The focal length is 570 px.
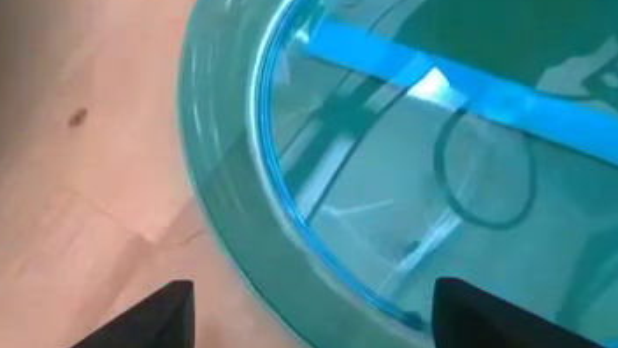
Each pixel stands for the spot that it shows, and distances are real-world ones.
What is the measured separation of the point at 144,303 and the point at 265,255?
46mm

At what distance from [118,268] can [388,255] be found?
0.210ft

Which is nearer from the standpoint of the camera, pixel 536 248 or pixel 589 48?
pixel 536 248

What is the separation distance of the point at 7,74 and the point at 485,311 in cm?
13.5

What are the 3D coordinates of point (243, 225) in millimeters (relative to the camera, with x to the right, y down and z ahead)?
(-16, 12, 135)

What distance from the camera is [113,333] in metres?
0.076

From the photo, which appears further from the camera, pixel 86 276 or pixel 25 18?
pixel 25 18

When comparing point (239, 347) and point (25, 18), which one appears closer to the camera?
point (239, 347)

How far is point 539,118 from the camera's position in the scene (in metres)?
0.150

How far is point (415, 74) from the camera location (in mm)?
153

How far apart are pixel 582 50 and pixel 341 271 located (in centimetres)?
8.8

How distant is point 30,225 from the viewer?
13.4cm

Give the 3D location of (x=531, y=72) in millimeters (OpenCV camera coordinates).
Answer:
(57, -26, 155)

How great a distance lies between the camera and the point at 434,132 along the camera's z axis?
14.7 cm

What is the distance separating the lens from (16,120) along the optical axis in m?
0.145

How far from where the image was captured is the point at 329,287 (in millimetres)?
129

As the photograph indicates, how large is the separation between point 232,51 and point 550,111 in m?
0.083

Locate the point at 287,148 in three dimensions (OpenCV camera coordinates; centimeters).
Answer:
(-0.6, -0.6, 14.3)

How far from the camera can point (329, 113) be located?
0.484 feet

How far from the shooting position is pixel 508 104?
0.495 feet

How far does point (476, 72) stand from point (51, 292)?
0.393 ft
